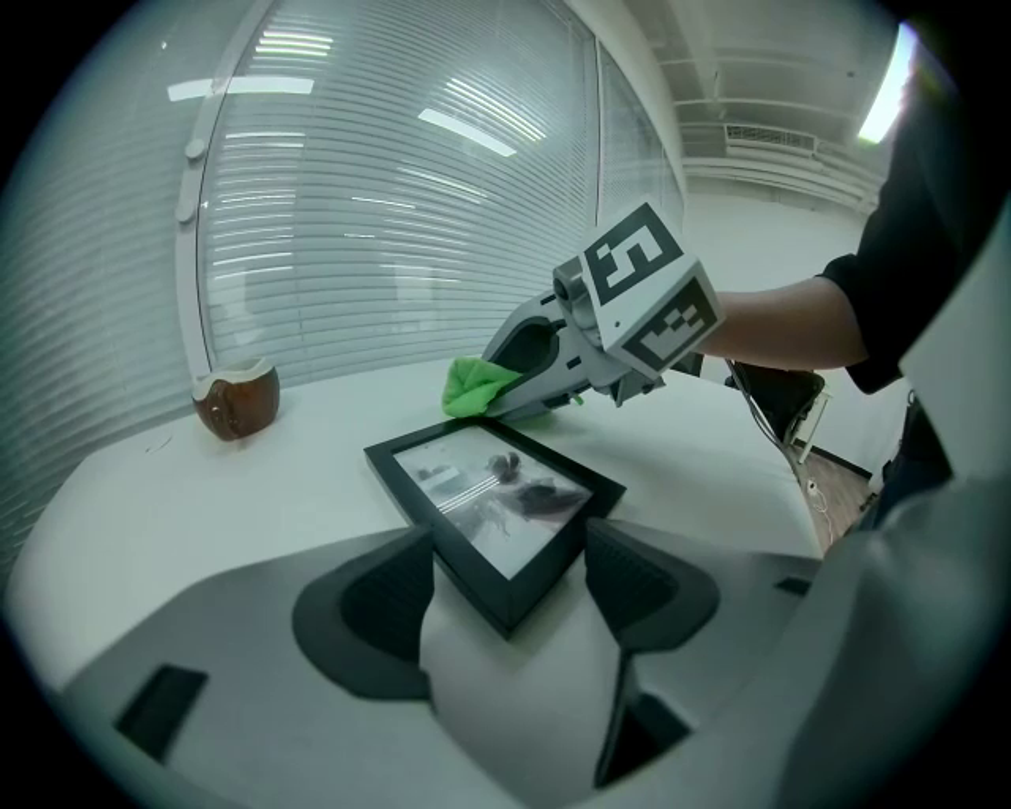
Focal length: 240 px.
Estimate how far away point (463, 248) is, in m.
0.464
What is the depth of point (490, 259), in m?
0.522
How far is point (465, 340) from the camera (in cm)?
56.3
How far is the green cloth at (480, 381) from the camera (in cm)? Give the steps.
Physical size ≈ 4.9 cm
Opposite edges: (467, 417), (488, 362)
Size in pixels = √((488 − 467)² + (417 − 362)²) = 59 px
Distance from the camera = focal length × physical size / size in pixels = 240 × 4.9 / 59 = 19.9 cm
